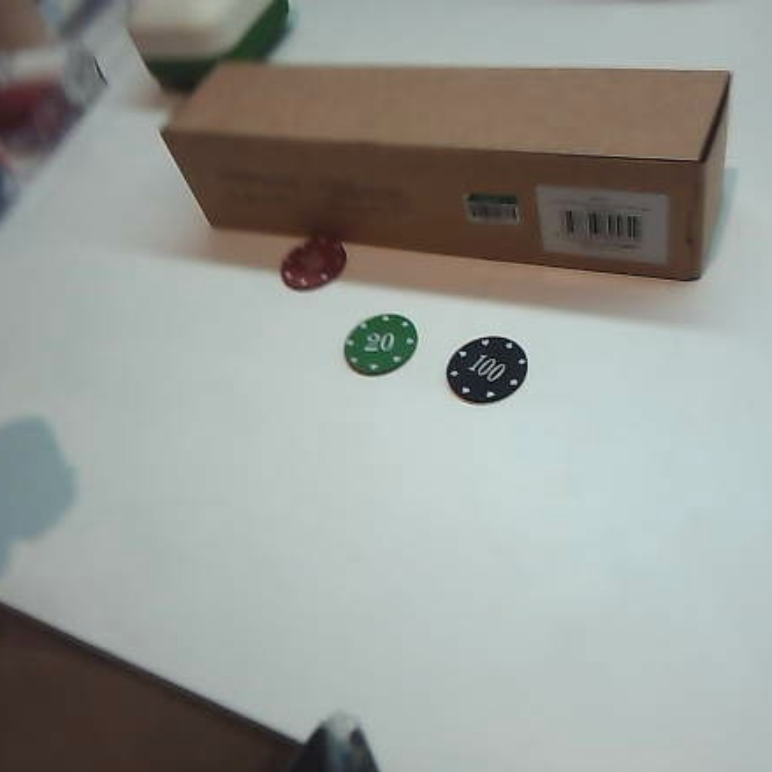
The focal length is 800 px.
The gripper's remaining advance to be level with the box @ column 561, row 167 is 300mm.
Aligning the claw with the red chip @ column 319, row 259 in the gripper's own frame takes 52mm to the left and 77mm down.
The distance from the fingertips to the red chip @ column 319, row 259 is 380mm.
